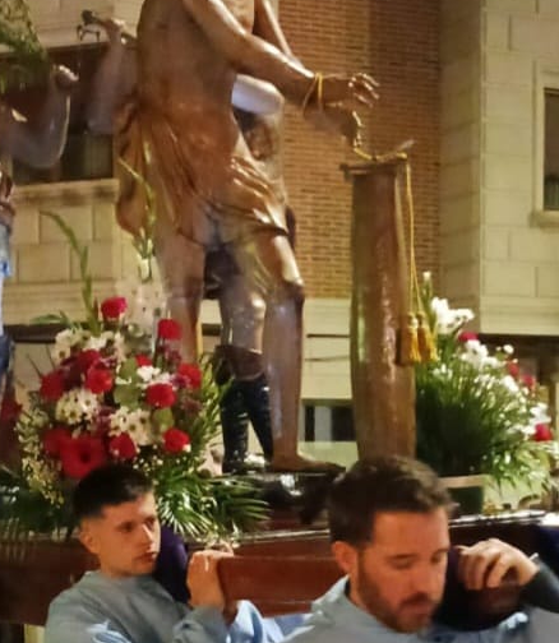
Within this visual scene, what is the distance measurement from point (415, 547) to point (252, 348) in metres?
2.67

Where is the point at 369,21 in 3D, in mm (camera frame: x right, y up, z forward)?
(872, 2921, 13757)

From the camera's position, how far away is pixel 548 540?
3071 millimetres

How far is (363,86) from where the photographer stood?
4746 millimetres

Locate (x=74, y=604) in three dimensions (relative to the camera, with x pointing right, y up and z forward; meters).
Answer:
(-0.48, -0.67, 3.21)

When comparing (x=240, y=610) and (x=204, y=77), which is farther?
(x=204, y=77)

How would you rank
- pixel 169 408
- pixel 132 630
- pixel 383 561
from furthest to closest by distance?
pixel 169 408, pixel 132 630, pixel 383 561

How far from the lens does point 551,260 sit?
13475 mm

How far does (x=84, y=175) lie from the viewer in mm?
12726

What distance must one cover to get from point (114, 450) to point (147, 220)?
1.33m

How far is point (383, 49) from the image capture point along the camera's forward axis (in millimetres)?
13790

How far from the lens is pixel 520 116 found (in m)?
13.5

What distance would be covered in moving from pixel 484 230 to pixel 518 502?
8.19 m

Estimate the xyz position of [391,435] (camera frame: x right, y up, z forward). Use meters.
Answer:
(0.37, -0.37, 4.52)

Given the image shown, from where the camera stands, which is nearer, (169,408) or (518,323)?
(169,408)

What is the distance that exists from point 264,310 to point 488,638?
2.60m

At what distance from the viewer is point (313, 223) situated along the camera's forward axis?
13204 mm

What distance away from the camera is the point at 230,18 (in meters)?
4.84

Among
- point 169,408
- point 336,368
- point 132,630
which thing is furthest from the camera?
point 336,368

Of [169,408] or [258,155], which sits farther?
[258,155]

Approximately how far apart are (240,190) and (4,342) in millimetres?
1101

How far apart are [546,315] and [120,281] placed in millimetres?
4286

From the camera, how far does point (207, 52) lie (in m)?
4.97
